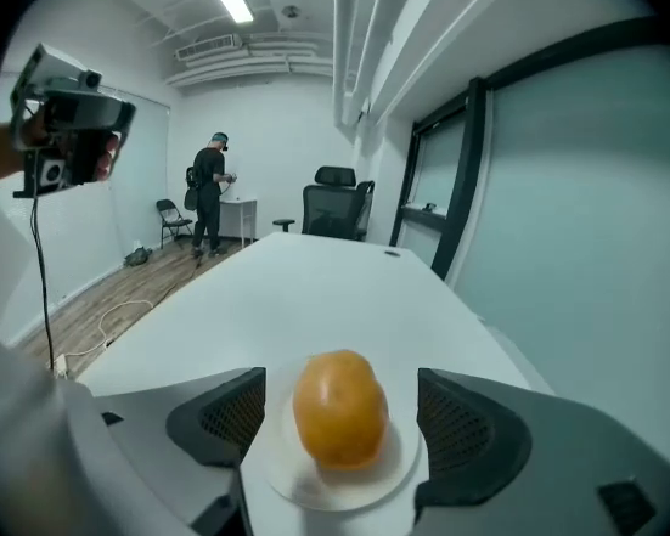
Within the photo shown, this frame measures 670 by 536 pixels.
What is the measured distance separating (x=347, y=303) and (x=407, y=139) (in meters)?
1.916

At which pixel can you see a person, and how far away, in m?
(209, 197), 2.019 m

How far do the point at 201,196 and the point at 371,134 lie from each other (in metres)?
2.295

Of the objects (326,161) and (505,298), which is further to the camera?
(326,161)

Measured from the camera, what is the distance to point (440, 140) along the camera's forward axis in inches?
46.43

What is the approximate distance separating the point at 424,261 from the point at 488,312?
0.718 m

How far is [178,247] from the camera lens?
97.21 inches

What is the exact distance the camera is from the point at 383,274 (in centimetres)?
51.8

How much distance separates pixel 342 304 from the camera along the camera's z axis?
1.153ft

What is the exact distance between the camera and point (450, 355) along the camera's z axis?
0.249 metres

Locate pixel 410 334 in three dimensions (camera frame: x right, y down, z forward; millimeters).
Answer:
(130, 114, 290)

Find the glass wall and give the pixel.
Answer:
(584,253)

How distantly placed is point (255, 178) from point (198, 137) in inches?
52.47

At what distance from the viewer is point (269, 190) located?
274.1 cm

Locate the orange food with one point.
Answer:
(341, 406)

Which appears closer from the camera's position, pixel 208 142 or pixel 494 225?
pixel 494 225

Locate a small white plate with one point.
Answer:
[317, 494]

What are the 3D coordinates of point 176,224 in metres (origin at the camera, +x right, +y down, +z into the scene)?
(-2.387, -0.695, 2.284)

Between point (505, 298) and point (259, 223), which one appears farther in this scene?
point (259, 223)

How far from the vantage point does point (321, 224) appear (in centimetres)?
155.3

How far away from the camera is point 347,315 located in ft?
1.051
